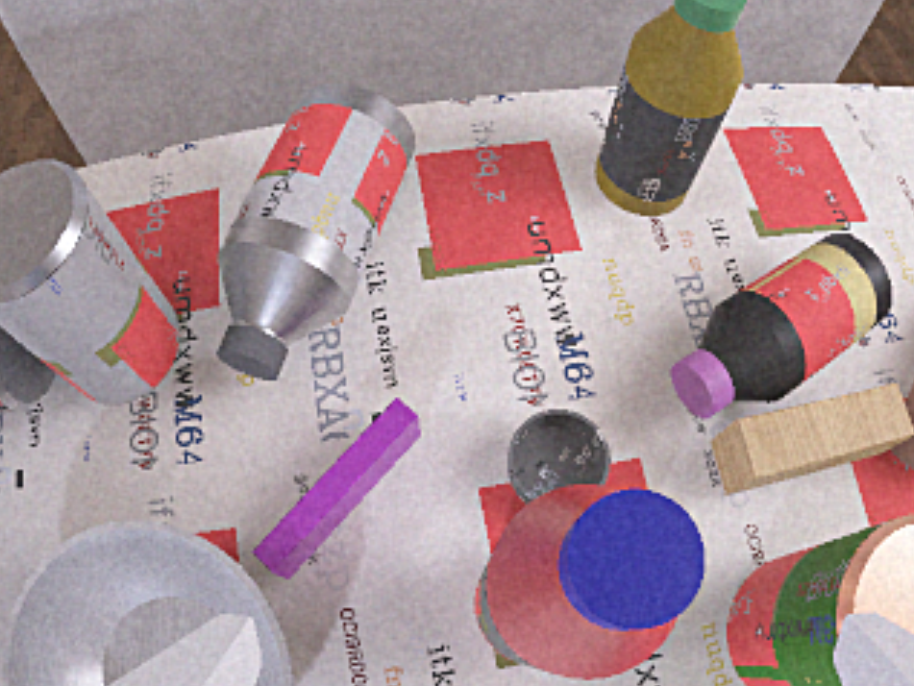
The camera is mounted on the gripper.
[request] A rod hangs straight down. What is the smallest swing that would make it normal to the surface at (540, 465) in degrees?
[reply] 0°
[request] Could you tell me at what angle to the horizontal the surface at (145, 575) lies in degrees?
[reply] 49°
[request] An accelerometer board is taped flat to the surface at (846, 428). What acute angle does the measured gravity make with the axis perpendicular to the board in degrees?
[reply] 0°
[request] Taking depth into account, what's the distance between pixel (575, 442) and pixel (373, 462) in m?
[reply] 0.10 metres
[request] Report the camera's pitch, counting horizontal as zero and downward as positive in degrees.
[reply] 66°
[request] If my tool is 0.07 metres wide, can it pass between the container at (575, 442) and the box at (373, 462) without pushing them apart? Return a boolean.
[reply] false
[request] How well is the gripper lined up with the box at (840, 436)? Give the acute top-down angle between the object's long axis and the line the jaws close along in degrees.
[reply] 13°
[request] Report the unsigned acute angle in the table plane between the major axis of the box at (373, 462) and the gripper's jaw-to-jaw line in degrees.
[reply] 51°
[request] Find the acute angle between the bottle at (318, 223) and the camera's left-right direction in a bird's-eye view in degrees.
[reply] 74°
